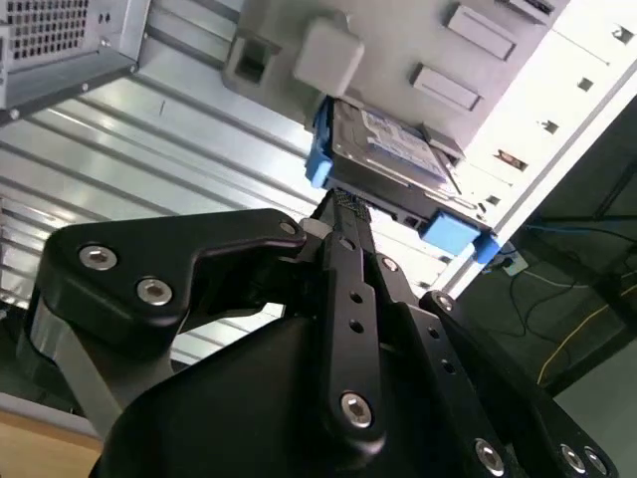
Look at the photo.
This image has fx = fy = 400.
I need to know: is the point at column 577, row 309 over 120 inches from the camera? No.
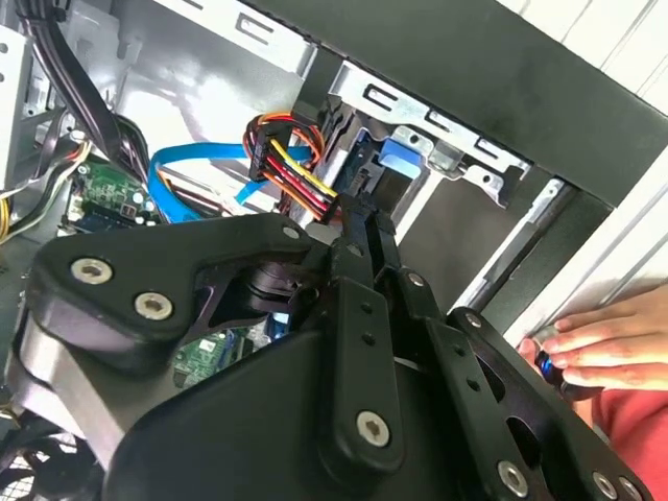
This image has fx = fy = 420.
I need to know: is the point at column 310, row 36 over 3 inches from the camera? Yes.
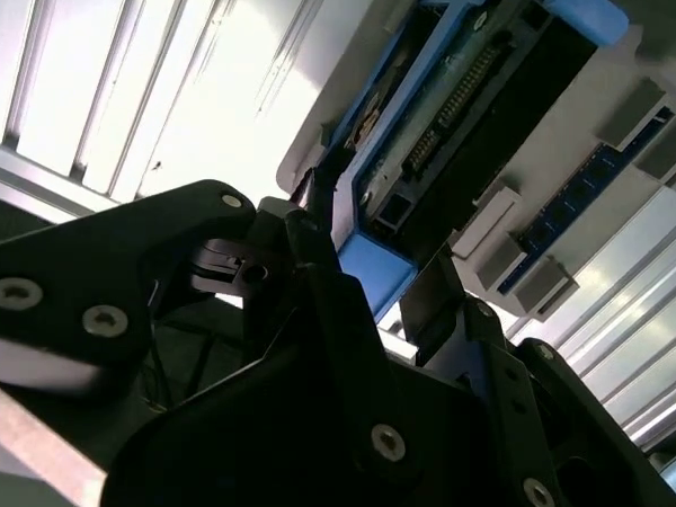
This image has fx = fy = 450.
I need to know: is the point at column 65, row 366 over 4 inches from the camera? No.
